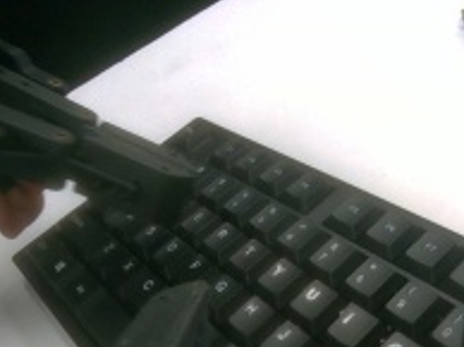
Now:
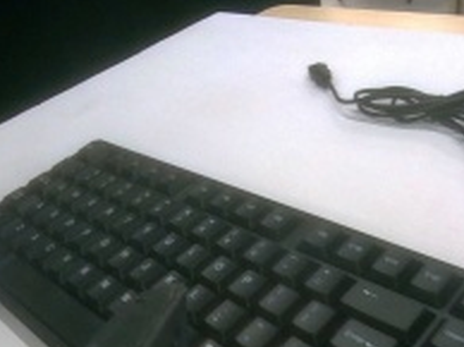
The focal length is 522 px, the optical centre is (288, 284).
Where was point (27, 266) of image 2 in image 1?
[122, 310]
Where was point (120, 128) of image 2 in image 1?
[223, 98]
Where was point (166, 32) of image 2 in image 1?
out of view
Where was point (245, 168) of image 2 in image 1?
[394, 164]
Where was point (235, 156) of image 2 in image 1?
[377, 144]
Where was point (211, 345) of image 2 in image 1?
out of view
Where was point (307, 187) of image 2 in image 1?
out of view
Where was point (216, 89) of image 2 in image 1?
[338, 43]
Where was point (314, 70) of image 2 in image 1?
out of view
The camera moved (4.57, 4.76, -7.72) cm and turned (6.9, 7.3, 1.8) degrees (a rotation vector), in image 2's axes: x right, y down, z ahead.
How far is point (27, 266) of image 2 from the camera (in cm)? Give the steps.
In image 1: (122, 310)
Lens distortion: small
With the camera's turn undone = (122, 310) rotated by (-6.9, -7.3, -1.8) degrees = (44, 383)
Shift in y = 383 − 266 = 117 px
Pixels from centre = 383 − 284 = 99 px
Depth = (focal length × move down − pixels from centre × move ahead) ÷ shift = (522 × 4.76 − 99 × (-7.72)) ÷ 117 = (2484.72 − (-764.28)) ÷ 117 = 3249 ÷ 117 = 27.8 cm
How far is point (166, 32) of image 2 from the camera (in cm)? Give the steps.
In image 1: out of view, so can't triangulate
Depth ≈ 64.9 cm
